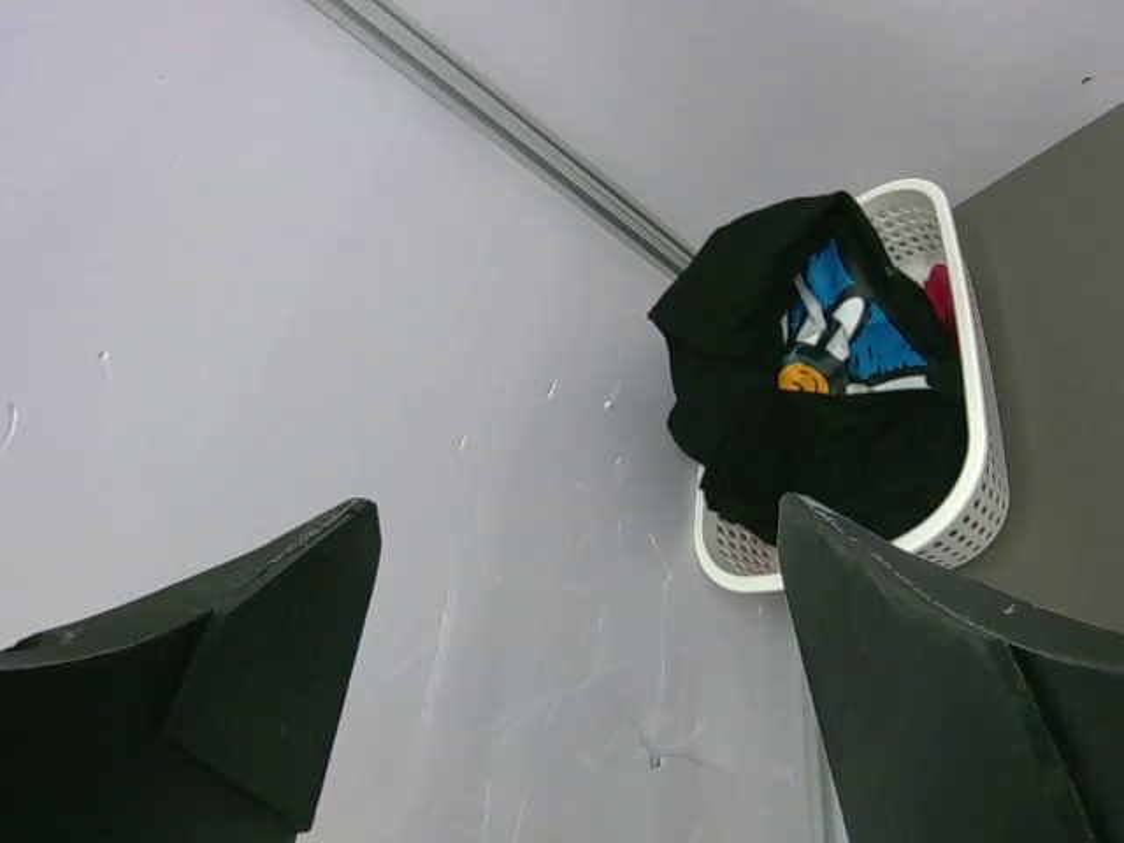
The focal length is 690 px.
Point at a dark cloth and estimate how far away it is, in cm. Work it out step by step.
Pixel: (880, 455)
Edges: (682, 446), (935, 316)
Apparent size = sqrt((935 - 682)**2 + (446 - 316)**2) = 284 px
True size ~ 20.7 cm
Distance = focal length * true size / apparent size = 690 * 20.7 / 284 = 50.3 cm
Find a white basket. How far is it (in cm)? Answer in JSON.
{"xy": [910, 215], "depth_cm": 58.6}
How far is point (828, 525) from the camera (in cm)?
12.0
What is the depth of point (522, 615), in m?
0.438
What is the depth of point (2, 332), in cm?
32.5
